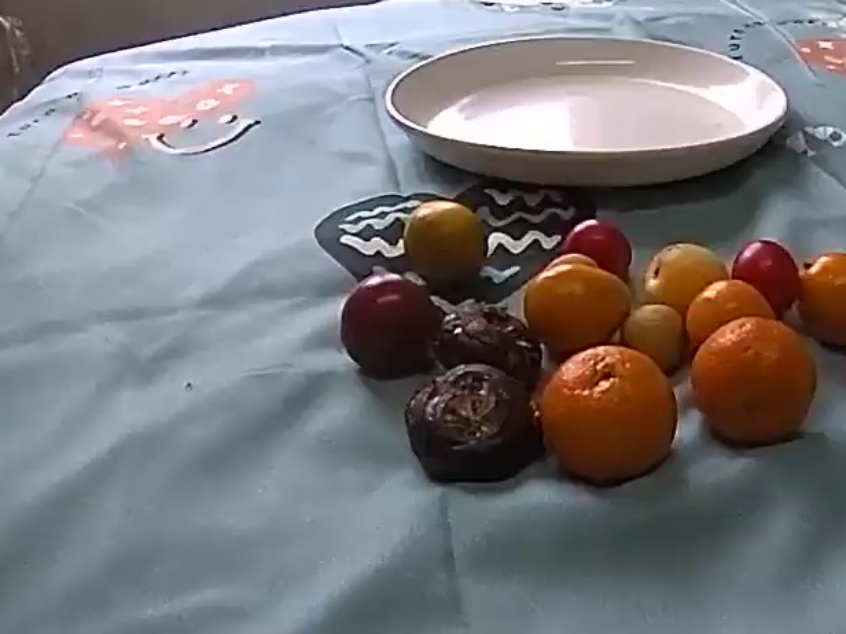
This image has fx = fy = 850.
Would the dark brown wrinkled fruit @ (474, 427) turn out narrow enough for fingers spreading to 9cm? Format: JSON
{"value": true}
Where the dark brown wrinkled fruit @ (474, 427) currently is, that's where the white plate @ (543, 106) should go; what's the move in the camera's left/right, up/down and forward/back directions? Report lengths in cm. Count left and down and forward as positive. Format: JSON
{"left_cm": 4.5, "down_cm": 21.2, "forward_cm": -26.8}
